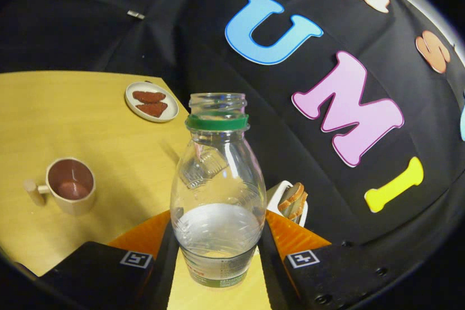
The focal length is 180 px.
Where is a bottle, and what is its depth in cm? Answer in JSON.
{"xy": [218, 191], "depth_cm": 9.1}
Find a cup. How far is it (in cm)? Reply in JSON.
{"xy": [69, 186], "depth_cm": 25.6}
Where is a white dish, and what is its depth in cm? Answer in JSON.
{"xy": [277, 194], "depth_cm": 40.1}
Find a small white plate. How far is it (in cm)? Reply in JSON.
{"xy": [152, 101], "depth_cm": 63.3}
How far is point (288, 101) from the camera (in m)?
0.567
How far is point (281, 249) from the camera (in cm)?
8.0
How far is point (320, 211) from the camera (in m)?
0.578
